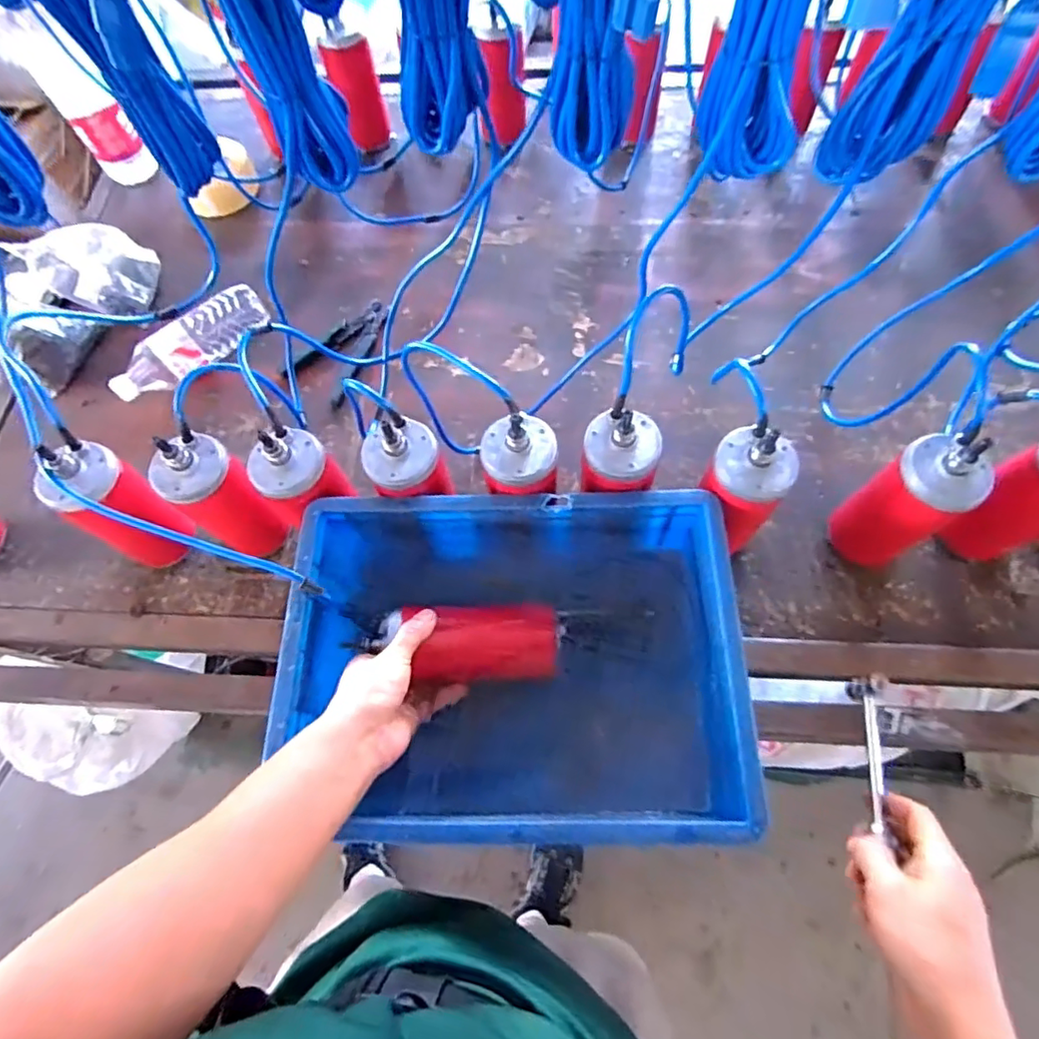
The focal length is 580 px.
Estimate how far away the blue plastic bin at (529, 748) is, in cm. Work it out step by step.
Endpoints: (274, 681), (749, 678)
True size ≈ 45.2 cm
Apparent size = √((749 − 274)² + (681 − 678)²) = 475 px
Distance from the camera = focal length × true size / apparent size = 580 × 45.2 / 475 = 55.2 cm
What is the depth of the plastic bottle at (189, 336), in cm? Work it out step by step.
Endpoints: (111, 391), (262, 301)
True size ≈ 24.5 cm
Apparent size = √((262 − 111)² + (391 − 301)²) = 176 px
Distance from the camera = focal length × true size / apparent size = 580 × 24.5 / 176 = 80.7 cm
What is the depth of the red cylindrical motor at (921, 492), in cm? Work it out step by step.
Endpoints: (830, 545), (990, 440)
True size ≈ 19.7 cm
Apparent size = √((990 − 830)² + (545 − 440)²) = 191 px
Distance from the camera = focal length × true size / apparent size = 580 × 19.7 / 191 = 59.8 cm
